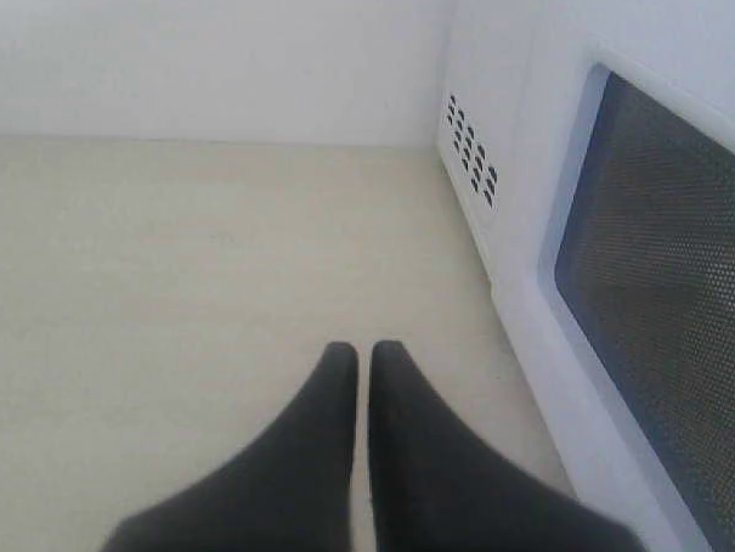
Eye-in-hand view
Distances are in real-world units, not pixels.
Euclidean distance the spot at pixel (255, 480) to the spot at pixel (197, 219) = 0.470 m
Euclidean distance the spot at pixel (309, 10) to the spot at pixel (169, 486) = 0.437 m
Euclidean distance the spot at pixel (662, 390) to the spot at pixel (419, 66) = 0.448 m
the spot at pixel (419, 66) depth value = 0.598 m
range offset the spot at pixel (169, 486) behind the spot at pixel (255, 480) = 0.238 m
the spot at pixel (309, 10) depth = 0.556 m
